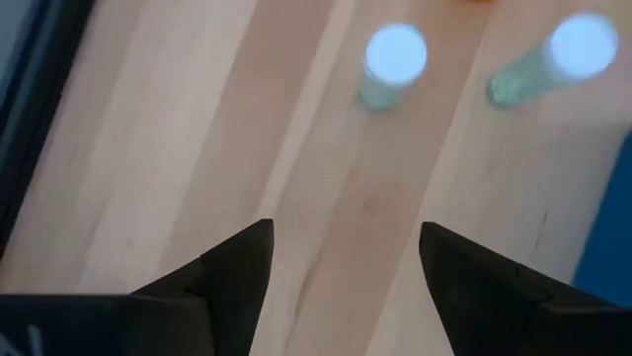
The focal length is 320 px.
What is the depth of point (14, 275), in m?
0.191
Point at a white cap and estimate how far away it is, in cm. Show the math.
Location: (396, 57)
Opposite edges: (395, 24), (395, 86)
Apparent size = 86 - 24 = 62 px
Real size ≈ 2.5 cm
Distance = focal length · real size / apparent size = 320 · 2.5 / 62 = 12.9 cm
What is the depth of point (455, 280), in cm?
8.2
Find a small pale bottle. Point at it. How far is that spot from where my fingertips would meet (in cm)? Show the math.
Where the fingertips would meet: pixel (348, 237), depth ≈ 11.0 cm
Small pale bottle: pixel (576, 53), depth ≈ 13.1 cm
Forward = object depth - fingertip depth = 13.1 - 11.0 = 2.1 cm
Right of the fingertips ≈ 9.6 cm
Down from the fingertips ≈ -7.2 cm
Distance = √(forward² + right² + down²) = √(2.1² + 9.6² + (-7.2)²) = 12.2 cm
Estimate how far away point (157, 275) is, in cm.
19.1
